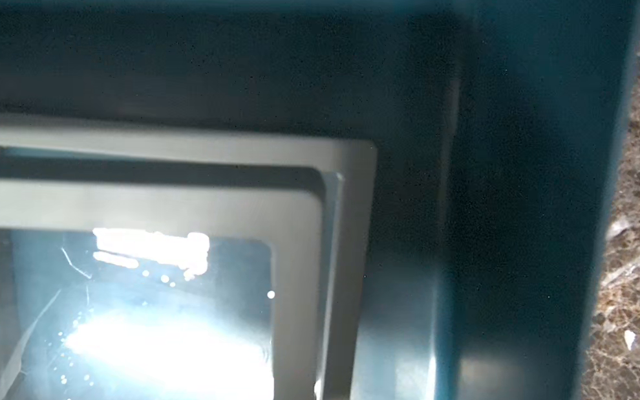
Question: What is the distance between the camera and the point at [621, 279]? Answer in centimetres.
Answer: 20.9 centimetres

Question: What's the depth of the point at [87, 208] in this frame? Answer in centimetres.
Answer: 7.1 centimetres

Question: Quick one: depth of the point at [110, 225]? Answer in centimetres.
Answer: 7.3 centimetres

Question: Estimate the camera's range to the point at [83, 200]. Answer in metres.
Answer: 0.071 metres

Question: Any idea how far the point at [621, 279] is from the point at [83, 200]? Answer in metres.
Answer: 0.228 metres

